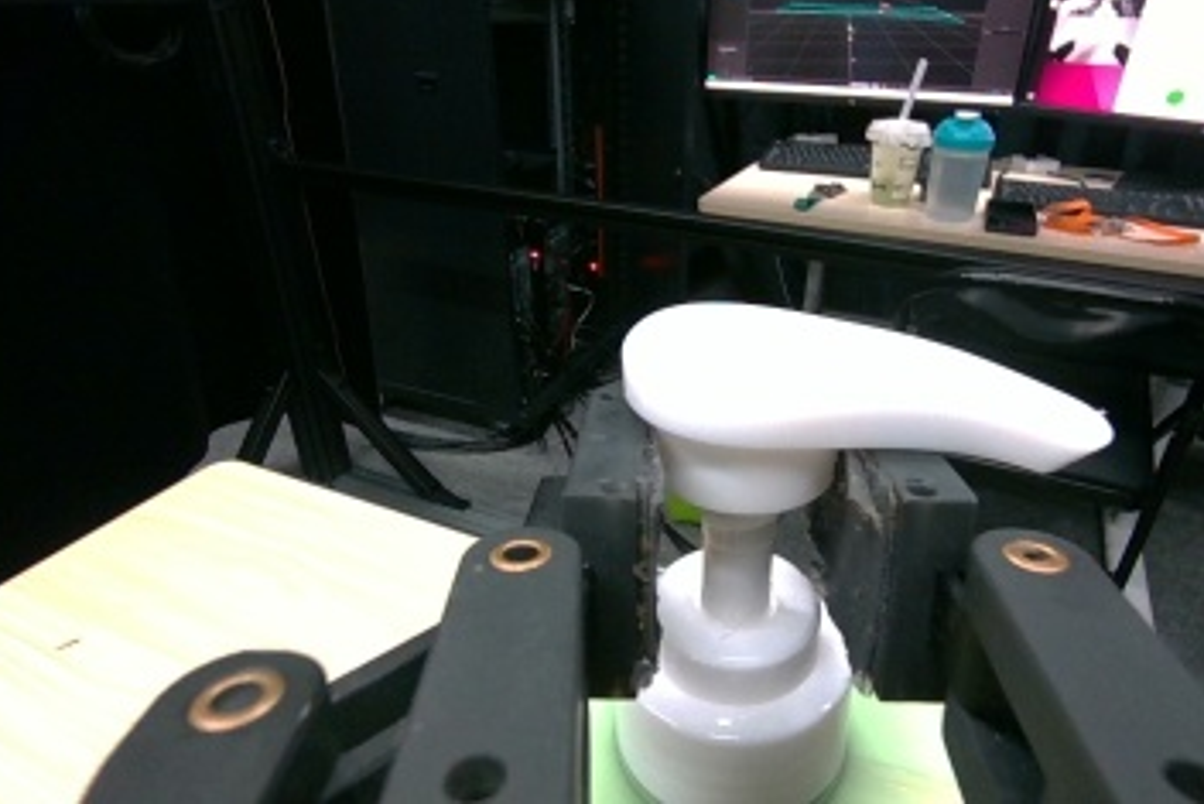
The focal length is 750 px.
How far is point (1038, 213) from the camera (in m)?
1.184
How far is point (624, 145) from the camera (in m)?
2.055
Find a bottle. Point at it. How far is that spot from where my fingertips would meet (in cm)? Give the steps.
Where the fingertips would meet: pixel (731, 436), depth: about 11.2 cm
Bottle: pixel (962, 145), depth: about 109.7 cm
Ahead = object depth - fingertip depth = 109.7 - 11.2 = 98.5 cm
Right of the fingertips: about 42.1 cm
Down from the fingertips: about -37.2 cm
Straight-line distance = sqrt(ahead^2 + right^2 + down^2) = sqrt(98.5^2 + 42.1^2 + (-37.2)^2) = 113.4 cm
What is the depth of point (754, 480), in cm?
8.8
